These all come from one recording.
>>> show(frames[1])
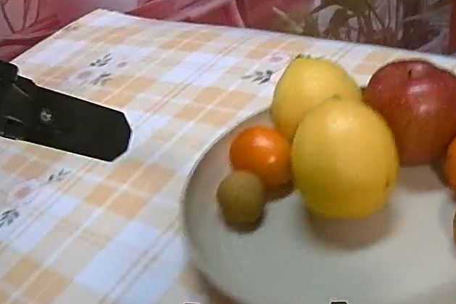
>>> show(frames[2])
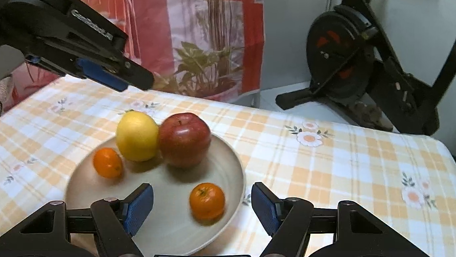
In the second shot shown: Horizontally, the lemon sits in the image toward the left.
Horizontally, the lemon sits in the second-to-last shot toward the right.
